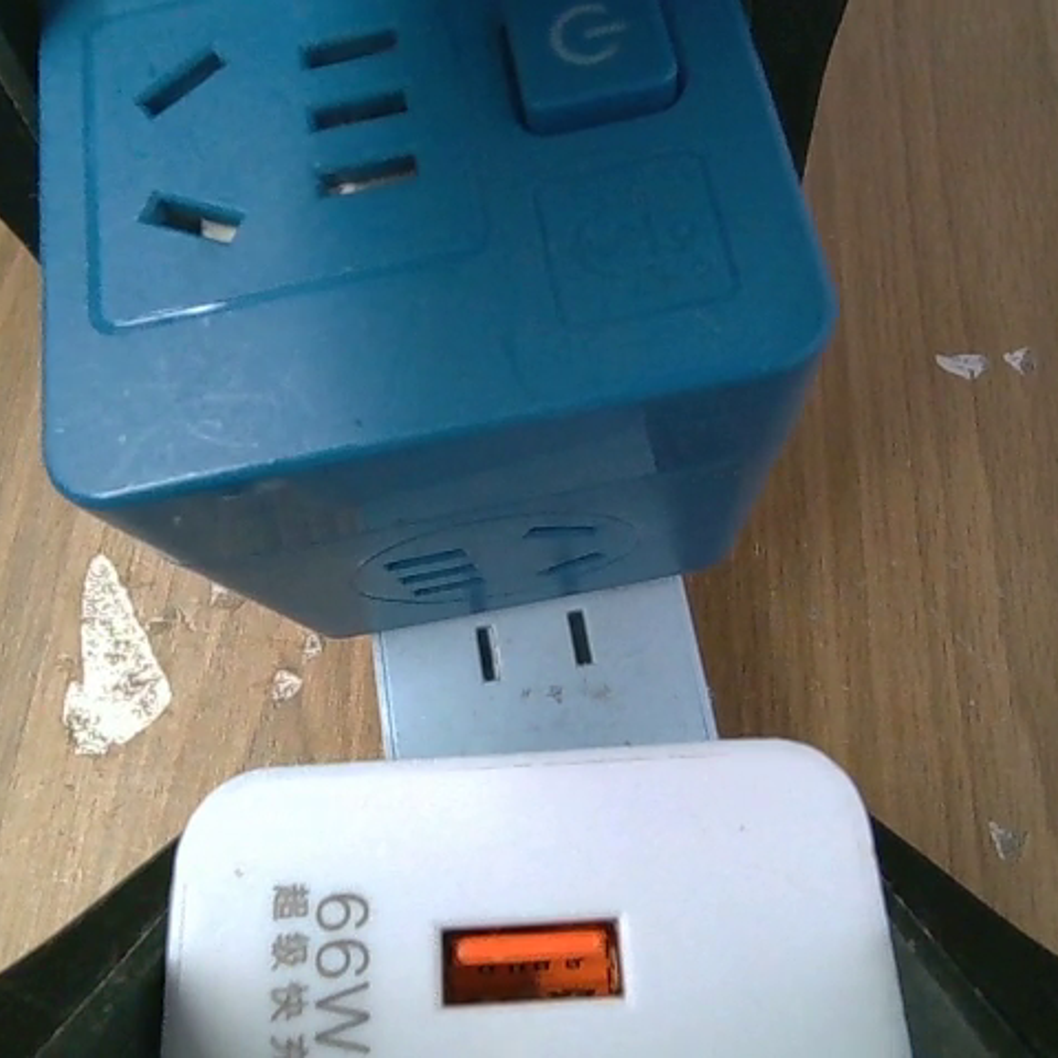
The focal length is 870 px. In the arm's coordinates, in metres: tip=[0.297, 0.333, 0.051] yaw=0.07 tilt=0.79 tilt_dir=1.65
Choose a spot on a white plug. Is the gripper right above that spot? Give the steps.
White plug: pixel (657, 902)
Going straight down, the gripper lands at: (530, 828)
Error right in the image ≈ 0.010 m
Error up in the image ≈ -0.005 m
Image right, in the arm's axes = (cos(yaw), sin(yaw)) = (cos(0.07), sin(0.07)) = (0.998, 0.070)
Image up, in the arm's axes = (-sin(yaw), cos(yaw)) = (-0.070, 0.998)
Move = error right * image right + error up * image up = 0.010 * (0.998, 0.070) + (-0.005) * (-0.070, 0.998) = (0.010, -0.004) m
New position = tip + move = (0.297, 0.333) + (0.010, -0.004) = (0.307, 0.329) m
Distance to move = sqrt(0.010^2 + (-0.004)^2) = 0.011 m
Lined up (within 0.02 m)? 0.011 < 0.02, so yes
